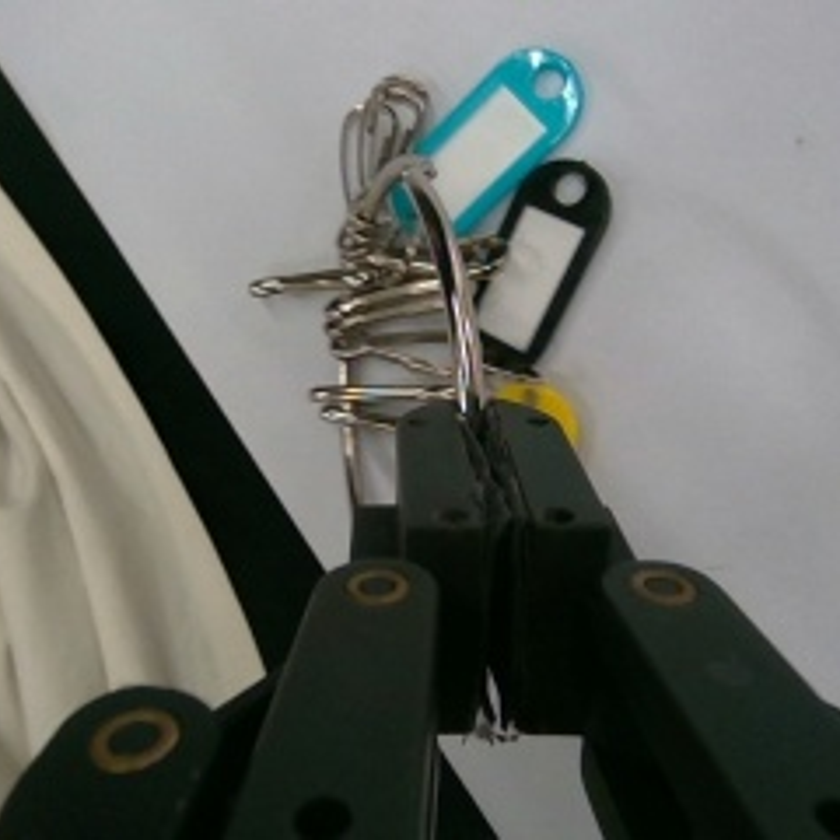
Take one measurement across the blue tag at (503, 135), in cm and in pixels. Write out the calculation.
True span: about 2.1 cm
Edges: (466, 98), (533, 165)
Span in the image = sqrt((533 - 466)^2 + (165 - 98)^2) = 95 px
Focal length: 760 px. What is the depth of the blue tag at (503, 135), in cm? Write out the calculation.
Depth = focal length * true span / span in the image = 760 * 2.1 / 95 = 16.8 cm
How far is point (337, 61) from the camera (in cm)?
18.1
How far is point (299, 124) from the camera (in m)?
0.187
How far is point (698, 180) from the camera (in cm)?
15.0
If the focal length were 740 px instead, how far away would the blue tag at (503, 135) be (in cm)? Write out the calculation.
Depth = focal length * true span / span in the image = 740 * 2.1 / 95 = 16.4 cm
